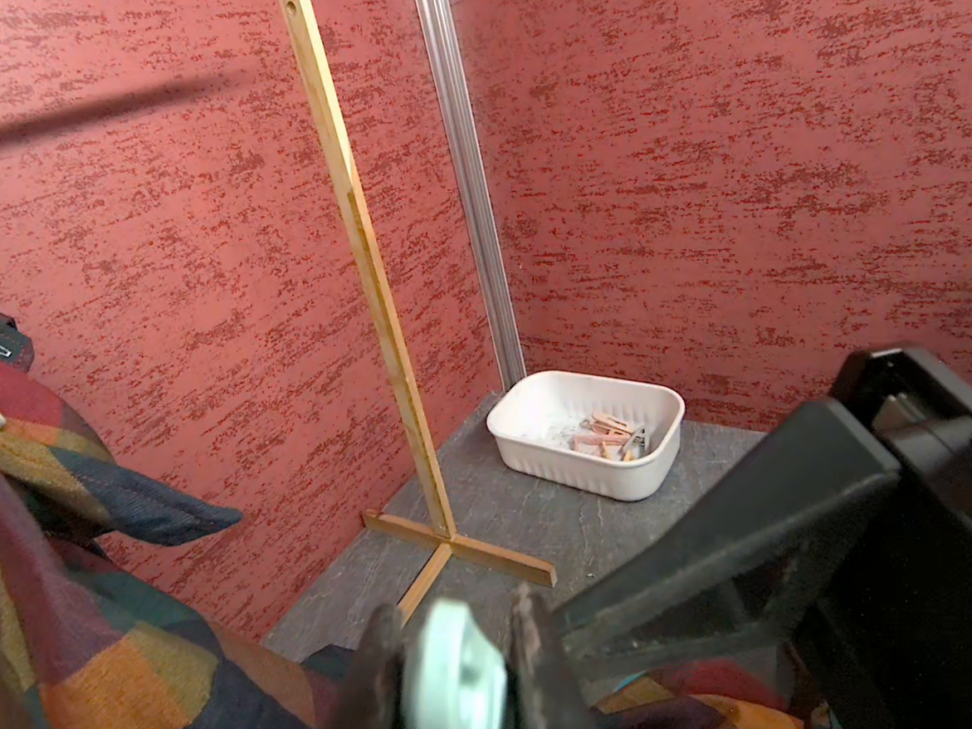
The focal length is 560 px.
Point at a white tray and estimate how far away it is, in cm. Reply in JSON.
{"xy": [544, 406], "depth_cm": 84.7}
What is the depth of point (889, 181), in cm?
58.1
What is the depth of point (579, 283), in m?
0.86
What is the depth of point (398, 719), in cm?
6.7
